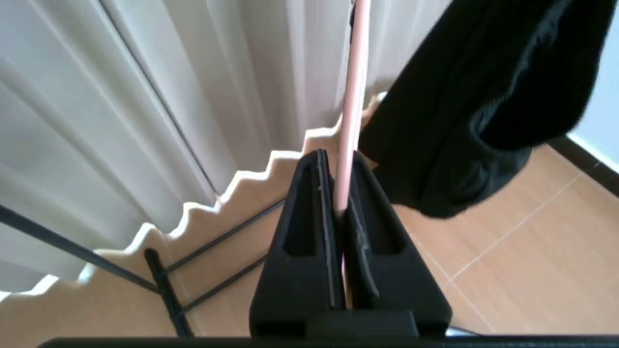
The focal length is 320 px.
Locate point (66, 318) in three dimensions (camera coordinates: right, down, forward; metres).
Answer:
(-0.859, 0.514, 1.119)

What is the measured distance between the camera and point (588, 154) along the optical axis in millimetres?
1329

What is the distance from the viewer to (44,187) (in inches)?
32.72

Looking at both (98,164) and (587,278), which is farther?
(587,278)

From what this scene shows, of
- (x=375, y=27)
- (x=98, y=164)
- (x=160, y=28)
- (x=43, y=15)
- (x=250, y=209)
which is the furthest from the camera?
(x=250, y=209)

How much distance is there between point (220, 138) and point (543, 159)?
4.589 ft

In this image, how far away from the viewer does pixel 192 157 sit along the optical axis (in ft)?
3.372

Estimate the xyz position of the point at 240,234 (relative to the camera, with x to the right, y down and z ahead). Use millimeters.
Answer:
(-268, 240, 1264)

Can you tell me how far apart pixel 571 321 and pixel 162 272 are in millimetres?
1455

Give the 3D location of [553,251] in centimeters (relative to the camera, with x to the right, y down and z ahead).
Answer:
(93.9, 29.8, 120.6)

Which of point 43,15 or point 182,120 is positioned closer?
point 43,15

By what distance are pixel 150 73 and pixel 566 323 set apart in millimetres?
1497

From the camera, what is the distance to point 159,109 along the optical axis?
0.815 meters

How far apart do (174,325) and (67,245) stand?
0.576m

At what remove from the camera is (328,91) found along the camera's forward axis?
1276 mm

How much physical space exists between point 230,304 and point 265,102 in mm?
736

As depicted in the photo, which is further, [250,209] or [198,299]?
[250,209]

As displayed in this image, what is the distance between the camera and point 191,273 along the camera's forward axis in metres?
1.192

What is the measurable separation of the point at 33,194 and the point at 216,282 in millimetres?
620

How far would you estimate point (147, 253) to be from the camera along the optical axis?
47.73 inches

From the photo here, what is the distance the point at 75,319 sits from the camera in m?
1.116

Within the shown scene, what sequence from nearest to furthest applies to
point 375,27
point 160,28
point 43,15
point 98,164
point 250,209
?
1. point 43,15
2. point 160,28
3. point 98,164
4. point 375,27
5. point 250,209

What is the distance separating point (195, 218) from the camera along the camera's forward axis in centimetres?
130.4
